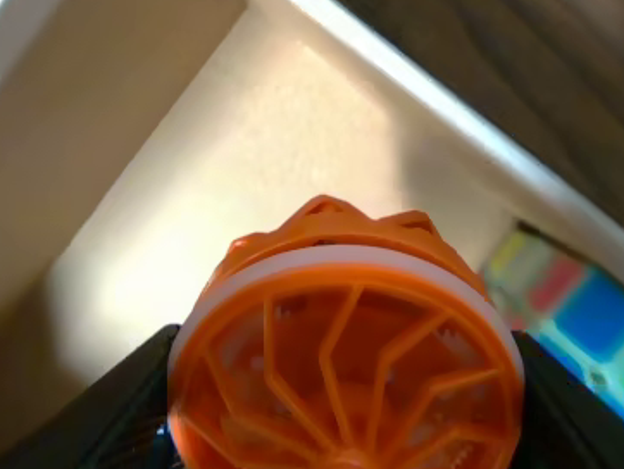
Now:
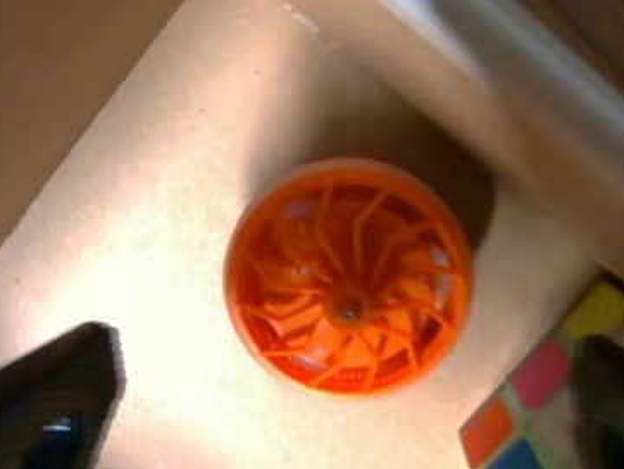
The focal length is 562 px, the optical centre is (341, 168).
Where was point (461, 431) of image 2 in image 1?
hidden
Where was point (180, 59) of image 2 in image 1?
[220, 80]
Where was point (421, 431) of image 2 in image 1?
hidden
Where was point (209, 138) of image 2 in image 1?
[242, 138]
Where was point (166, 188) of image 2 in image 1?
[209, 177]
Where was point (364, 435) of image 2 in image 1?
hidden
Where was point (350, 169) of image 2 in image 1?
moved
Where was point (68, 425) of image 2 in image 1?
on the gripper
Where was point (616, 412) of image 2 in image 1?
on the gripper
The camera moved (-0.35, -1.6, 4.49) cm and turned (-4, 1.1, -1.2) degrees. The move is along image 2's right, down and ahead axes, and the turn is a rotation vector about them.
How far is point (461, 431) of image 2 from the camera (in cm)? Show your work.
Same point in image 1: hidden, so can't triangulate
Depth by eye ≈ 14.4 cm
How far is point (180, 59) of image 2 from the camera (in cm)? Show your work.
Same point in image 1: (220, 80)
Lens distortion: small
Corrected for the turn = (220, 80) rotated by (4, -1.1, 1.2) degrees = (209, 36)
Disparity in x = 209 − 180 = 29 px
Pixels from centre = 209 − 341 = -132 px
Depth = (focal length × move right − pixels from centre × move ahead) / disparity = (562 × (-0.35) − (-132) × 4.49) / 29 = (-196.7 − (-592.68)) / 29 = 395.98 / 29 = 13.7 cm
